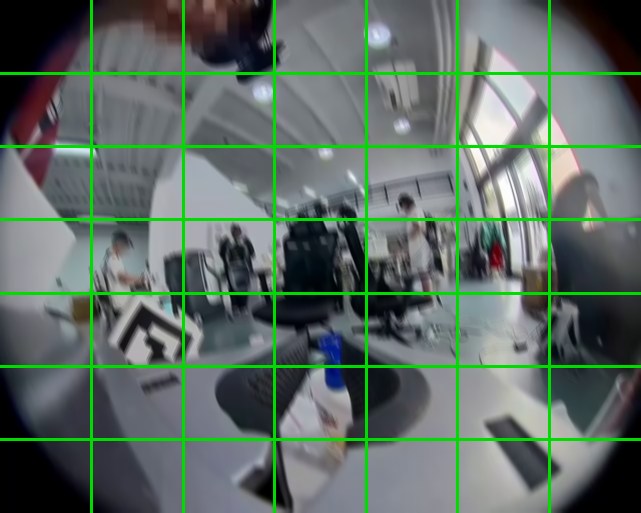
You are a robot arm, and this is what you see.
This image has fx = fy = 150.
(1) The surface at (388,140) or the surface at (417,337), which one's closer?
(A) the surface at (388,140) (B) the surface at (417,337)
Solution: B
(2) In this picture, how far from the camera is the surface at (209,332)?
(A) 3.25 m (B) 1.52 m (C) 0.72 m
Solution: B
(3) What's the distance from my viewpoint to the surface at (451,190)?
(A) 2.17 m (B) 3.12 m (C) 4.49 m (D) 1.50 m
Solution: C
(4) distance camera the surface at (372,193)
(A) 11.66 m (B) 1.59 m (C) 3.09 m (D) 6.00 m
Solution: D
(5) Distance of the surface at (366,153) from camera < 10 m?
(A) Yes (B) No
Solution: A
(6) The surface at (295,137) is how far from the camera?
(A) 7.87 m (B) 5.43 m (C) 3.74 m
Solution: B
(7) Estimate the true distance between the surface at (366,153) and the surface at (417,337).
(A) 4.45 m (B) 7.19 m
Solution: B
